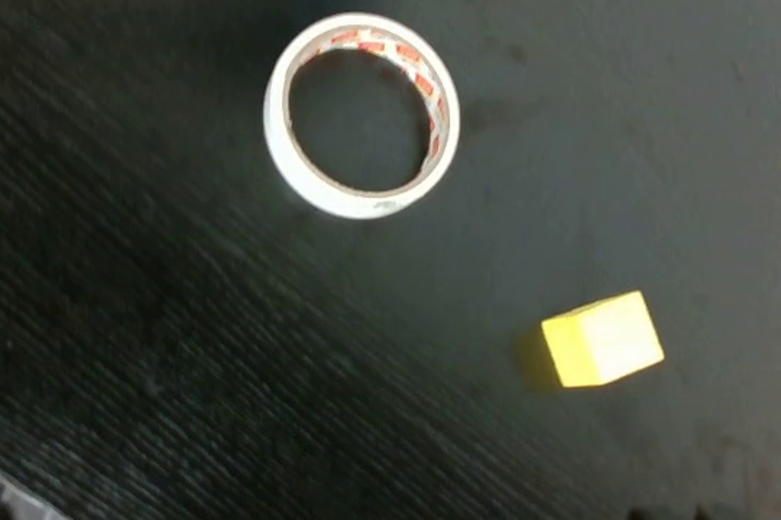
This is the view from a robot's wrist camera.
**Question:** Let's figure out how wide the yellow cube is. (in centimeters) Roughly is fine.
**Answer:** 5 cm.

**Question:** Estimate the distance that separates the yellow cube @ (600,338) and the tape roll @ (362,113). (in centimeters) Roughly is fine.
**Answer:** 16 cm.

